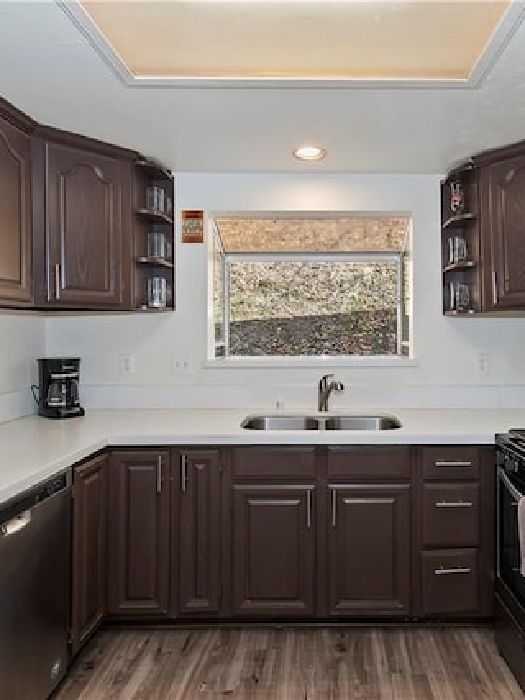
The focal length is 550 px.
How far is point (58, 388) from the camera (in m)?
2.73
